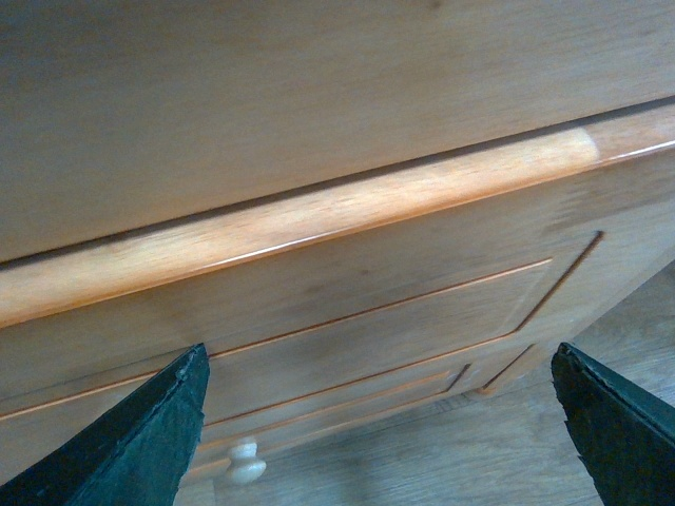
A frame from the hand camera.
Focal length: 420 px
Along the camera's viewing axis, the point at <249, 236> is 0.072 metres out.
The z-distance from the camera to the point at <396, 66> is 0.056 metres.
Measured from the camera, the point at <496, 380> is 0.326 metres away.
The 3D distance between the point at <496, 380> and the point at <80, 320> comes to 0.314 metres.
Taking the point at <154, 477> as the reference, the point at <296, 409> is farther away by 0.116 metres.
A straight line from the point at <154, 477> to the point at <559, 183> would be 0.094 metres long.
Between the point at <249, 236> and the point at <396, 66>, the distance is 0.035 metres.
